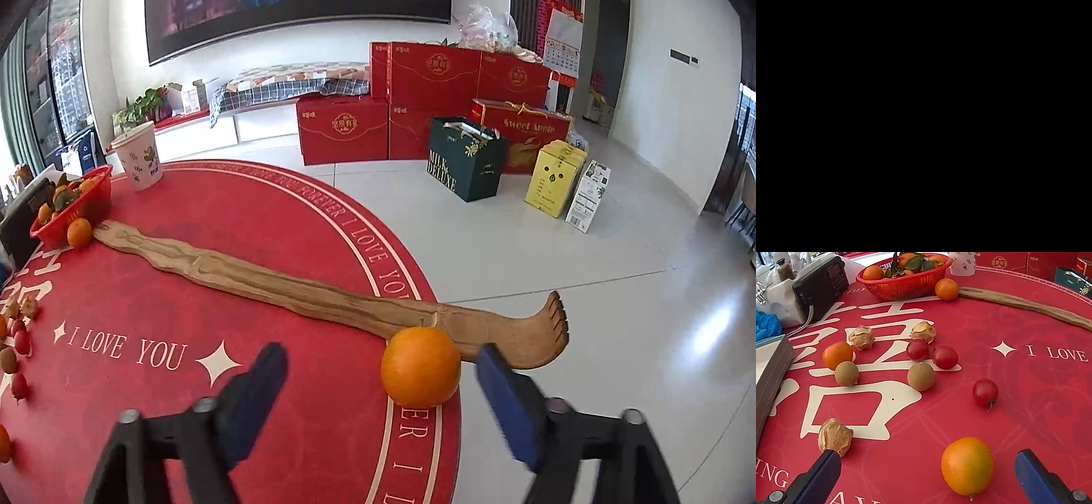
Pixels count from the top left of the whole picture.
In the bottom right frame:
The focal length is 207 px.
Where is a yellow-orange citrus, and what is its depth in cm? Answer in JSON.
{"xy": [967, 466], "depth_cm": 11.5}
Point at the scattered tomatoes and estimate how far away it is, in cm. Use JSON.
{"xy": [985, 392], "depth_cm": 16.1}
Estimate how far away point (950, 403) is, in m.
0.179
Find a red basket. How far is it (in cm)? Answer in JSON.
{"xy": [905, 288], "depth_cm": 28.7}
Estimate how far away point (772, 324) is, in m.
0.281
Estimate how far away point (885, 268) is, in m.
0.365
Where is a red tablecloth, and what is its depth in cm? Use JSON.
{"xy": [1050, 419], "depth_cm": 15.5}
